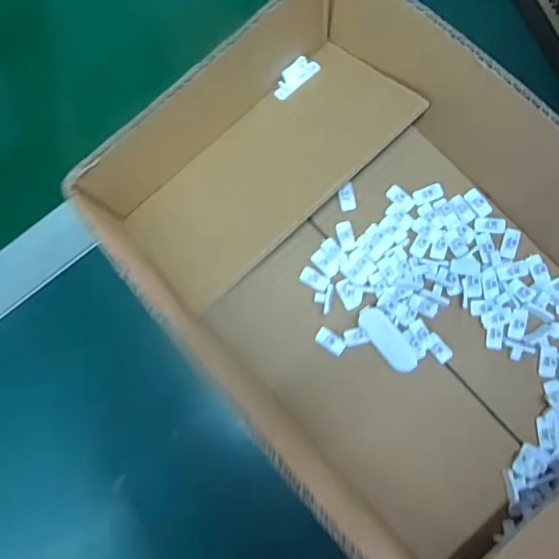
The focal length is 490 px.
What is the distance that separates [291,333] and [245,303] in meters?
0.038

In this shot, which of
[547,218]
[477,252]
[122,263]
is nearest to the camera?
[122,263]

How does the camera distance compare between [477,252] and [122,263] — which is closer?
[122,263]

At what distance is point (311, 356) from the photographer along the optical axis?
0.338 m

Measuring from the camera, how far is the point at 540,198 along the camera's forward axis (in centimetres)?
36.1

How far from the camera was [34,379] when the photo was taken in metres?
0.380

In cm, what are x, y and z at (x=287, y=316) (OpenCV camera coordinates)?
(0.6, 2.4, 33.7)

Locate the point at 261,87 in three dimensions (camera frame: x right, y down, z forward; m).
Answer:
(-0.012, -0.133, 0.333)

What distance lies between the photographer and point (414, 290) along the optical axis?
32.8 centimetres

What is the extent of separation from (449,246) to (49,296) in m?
0.300

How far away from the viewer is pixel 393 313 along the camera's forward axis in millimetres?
324

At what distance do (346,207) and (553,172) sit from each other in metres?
0.156

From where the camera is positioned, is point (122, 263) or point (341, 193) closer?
point (122, 263)

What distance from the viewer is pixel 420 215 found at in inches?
13.07

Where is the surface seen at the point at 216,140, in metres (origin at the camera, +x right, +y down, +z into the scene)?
(-0.043, -0.098, 0.341)

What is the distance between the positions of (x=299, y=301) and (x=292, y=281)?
0.58 inches

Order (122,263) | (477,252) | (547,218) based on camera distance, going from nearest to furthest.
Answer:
(122,263) → (477,252) → (547,218)

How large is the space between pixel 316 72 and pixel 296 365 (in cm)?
20.3

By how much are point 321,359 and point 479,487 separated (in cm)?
13.6

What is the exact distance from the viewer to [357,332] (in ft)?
1.074

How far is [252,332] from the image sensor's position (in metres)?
0.333

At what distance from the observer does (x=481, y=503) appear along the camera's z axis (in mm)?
330
